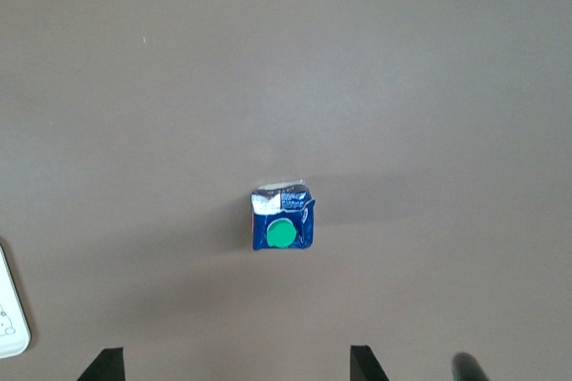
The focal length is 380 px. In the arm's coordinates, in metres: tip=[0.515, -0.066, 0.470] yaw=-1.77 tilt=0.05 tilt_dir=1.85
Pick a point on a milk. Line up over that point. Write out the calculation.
Milk: pixel (282, 223)
Where the gripper would land: (262, 231)
Offset right in the image ≈ 0.022 m
Offset up in the image ≈ 0.011 m
Image right, in the arm's axes = (cos(yaw), sin(yaw)) = (cos(-1.77), sin(-1.77)) = (-0.198, -0.980)
Image up, in the arm's axes = (-sin(yaw), cos(yaw)) = (0.980, -0.198)
Move = offset right · image right + offset up · image up = 0.022 · (-0.198, -0.980) + 0.011 · (0.980, -0.198) = (0.006, -0.024) m
Target = tip + move = (0.515, -0.066) + (0.006, -0.024) = (0.521, -0.090) m
Distance to move = √(0.006² + (-0.024)²) = 0.025 m
Lined up already (within 0.02 m)? 0.025 ≥ 0.02, so no
